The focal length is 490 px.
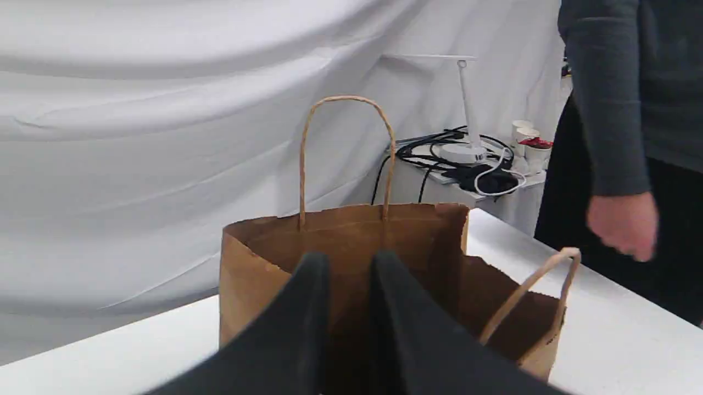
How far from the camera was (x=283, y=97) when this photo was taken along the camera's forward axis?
1.314 meters

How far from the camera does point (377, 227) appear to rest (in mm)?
406

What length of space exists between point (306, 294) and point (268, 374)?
0.028 meters

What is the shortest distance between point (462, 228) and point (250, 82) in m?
0.945

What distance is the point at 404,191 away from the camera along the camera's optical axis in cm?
157.6

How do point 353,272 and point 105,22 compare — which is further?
point 105,22

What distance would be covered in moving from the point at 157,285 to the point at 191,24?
66.0 cm

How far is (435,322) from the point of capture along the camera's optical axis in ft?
0.278

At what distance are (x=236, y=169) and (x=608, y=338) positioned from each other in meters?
0.937

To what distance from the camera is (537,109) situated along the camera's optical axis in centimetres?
187.4

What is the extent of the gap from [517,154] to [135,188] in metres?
1.158

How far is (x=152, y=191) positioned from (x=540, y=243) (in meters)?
0.856

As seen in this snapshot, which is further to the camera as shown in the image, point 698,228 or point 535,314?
point 698,228

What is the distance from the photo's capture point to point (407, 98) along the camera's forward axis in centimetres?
164.9

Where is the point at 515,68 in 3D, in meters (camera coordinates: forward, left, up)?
(1.775, -0.607, 0.357)

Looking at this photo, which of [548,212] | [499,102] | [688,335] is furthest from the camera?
[499,102]

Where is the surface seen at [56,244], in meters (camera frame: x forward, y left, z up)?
(1.078, 0.624, -0.165)

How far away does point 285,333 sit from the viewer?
0.256ft

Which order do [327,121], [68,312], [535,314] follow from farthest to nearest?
[327,121], [68,312], [535,314]

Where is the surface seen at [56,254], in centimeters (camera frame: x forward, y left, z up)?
(108.6, 63.0, -18.8)

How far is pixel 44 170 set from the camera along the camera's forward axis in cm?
98.9

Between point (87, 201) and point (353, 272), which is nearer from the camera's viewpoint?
point (353, 272)

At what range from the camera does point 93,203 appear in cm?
109.2
